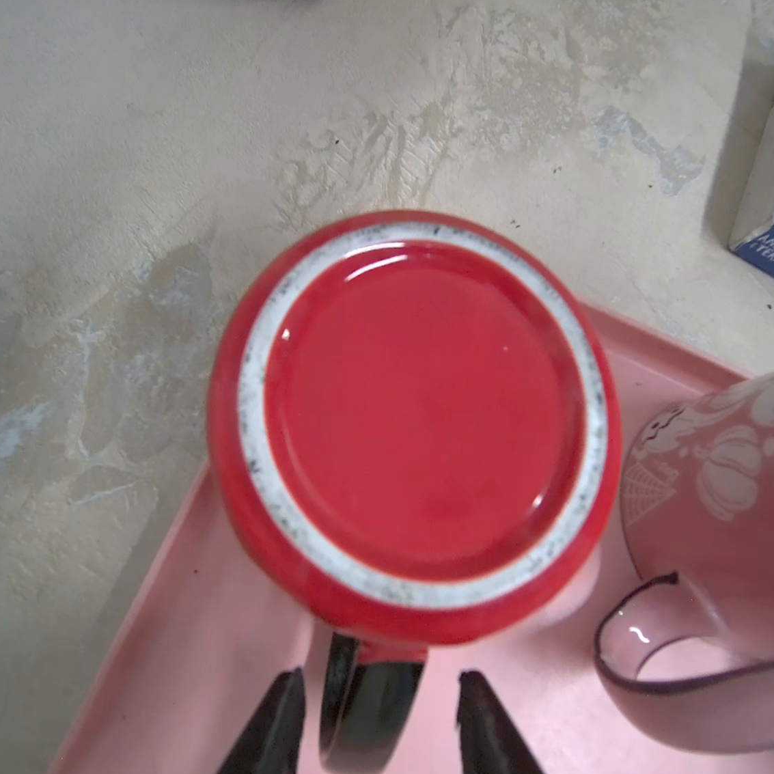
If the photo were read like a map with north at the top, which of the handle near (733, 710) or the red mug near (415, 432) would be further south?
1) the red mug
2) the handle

2

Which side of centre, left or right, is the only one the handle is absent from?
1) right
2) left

2

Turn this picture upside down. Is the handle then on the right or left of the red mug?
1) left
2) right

1

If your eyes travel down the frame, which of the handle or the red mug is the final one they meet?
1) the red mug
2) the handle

2

